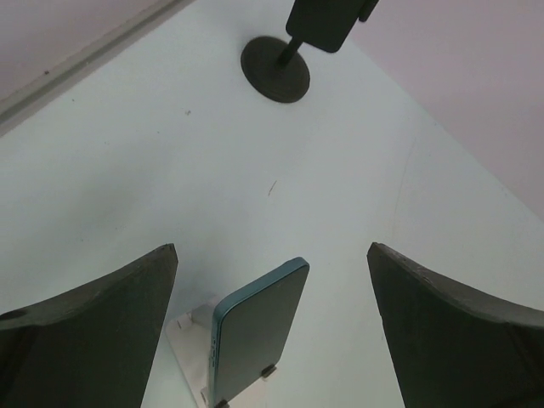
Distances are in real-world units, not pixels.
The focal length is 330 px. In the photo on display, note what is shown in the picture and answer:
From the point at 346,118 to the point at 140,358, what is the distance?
498 mm

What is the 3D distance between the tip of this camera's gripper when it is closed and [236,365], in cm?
13.0

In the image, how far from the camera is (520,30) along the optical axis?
50.1 cm

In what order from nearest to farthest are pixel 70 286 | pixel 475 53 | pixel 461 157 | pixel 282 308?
pixel 282 308 < pixel 70 286 < pixel 475 53 < pixel 461 157

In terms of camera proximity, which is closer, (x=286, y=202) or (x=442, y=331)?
(x=442, y=331)

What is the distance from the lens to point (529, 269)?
0.646 metres

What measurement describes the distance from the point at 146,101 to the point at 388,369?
0.440 meters

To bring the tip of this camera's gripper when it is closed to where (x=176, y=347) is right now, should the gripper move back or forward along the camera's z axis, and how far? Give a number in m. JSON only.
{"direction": "forward", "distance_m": 0.159}

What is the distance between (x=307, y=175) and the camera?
0.460m

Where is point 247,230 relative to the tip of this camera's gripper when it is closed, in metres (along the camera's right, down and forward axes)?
(-0.030, 0.010, 0.239)

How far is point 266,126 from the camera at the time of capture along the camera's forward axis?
45.6 cm

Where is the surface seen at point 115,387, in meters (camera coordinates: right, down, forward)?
(-0.047, 0.053, 0.096)

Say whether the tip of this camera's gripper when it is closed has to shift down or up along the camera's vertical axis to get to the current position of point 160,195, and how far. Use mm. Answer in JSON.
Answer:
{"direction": "up", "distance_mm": 29}

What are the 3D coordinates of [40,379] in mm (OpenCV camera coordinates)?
(-48, 35, 67)

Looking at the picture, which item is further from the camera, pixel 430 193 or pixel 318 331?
pixel 430 193

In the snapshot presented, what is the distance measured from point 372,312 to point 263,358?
0.707ft

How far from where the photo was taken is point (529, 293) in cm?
61.7

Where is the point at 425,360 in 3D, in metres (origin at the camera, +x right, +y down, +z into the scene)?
(0.042, 0.043, 0.092)

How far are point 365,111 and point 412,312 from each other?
524 millimetres

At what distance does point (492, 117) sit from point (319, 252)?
1.486 feet

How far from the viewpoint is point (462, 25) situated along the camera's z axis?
1.731ft

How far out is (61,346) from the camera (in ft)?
0.240

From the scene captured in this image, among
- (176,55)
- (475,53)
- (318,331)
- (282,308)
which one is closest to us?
(282,308)

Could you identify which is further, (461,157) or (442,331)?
(461,157)

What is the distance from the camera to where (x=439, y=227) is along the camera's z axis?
1.831ft

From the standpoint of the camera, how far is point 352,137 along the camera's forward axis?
532mm

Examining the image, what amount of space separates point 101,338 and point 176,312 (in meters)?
0.248
